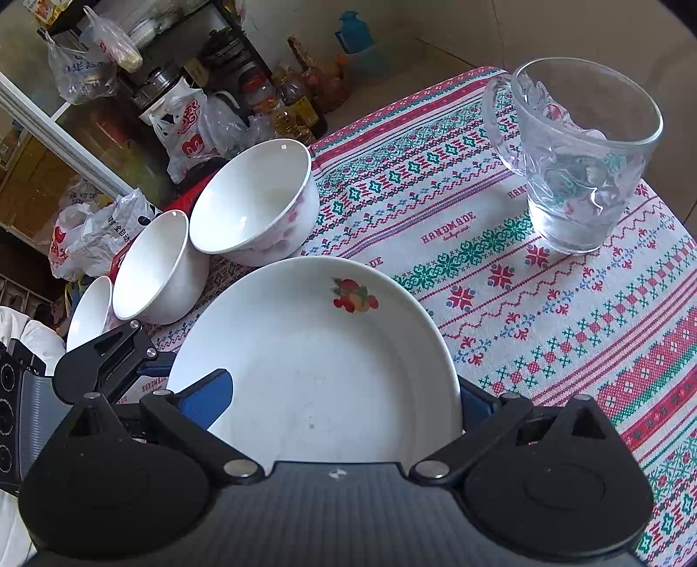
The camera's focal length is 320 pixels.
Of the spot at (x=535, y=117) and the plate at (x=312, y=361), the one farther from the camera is the plate at (x=312, y=361).
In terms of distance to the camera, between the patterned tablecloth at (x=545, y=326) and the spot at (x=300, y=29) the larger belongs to the spot at (x=300, y=29).
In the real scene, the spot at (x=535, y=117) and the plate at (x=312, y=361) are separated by 16.1cm, point to point.
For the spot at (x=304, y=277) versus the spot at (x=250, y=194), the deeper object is the spot at (x=250, y=194).
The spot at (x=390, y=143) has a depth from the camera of 26.4cm.
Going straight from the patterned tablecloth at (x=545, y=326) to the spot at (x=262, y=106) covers 139.8cm.
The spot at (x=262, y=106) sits 118.6cm from the camera.
